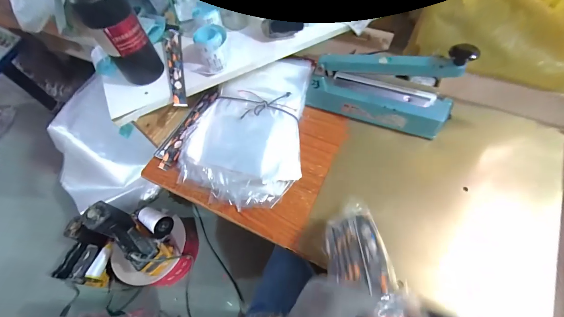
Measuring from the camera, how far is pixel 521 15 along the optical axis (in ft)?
1.410

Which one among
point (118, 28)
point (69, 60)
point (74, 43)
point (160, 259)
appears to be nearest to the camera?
point (118, 28)

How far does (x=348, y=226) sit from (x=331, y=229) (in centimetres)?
3.3

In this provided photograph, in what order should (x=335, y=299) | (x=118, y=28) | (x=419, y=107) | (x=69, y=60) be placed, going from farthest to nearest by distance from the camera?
(x=69, y=60) → (x=419, y=107) → (x=118, y=28) → (x=335, y=299)

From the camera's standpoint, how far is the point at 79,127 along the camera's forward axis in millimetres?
781

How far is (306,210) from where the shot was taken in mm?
490

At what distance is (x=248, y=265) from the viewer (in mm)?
903

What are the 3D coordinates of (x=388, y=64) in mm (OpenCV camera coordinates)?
(206, -183, 471)

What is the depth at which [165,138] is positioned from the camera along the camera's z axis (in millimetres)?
573

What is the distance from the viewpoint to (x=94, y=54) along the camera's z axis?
0.520 meters

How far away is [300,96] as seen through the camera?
1.813ft

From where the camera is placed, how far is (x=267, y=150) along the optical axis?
0.506 metres

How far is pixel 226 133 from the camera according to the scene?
0.514 metres

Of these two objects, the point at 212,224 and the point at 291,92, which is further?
the point at 212,224

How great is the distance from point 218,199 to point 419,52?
59.3 centimetres

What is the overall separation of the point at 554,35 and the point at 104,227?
1.064 metres

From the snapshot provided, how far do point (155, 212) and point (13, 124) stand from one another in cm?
121.2

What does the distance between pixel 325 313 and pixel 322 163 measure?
32.5 centimetres

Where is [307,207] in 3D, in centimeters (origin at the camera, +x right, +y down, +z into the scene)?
(5.1, 10.0, 49.2)

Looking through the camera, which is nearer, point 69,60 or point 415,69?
point 415,69

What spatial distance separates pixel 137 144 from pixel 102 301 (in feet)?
1.893

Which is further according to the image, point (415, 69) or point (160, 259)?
point (160, 259)

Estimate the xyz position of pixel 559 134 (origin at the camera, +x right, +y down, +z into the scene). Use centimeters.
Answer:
(60.2, -5.3, 52.7)
